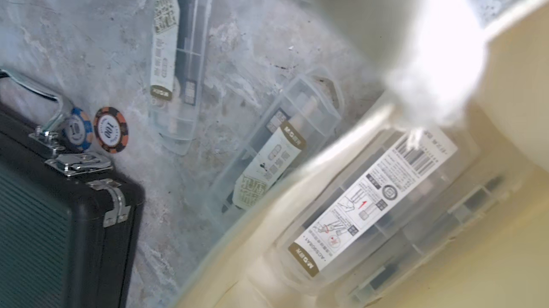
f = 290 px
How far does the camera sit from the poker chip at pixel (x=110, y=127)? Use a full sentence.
In camera coordinates, the poker chip at pixel (x=110, y=127) has a depth of 10.7 inches.
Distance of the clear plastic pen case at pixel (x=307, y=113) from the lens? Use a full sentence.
The clear plastic pen case at pixel (x=307, y=113) sits 7.6 inches from the camera.
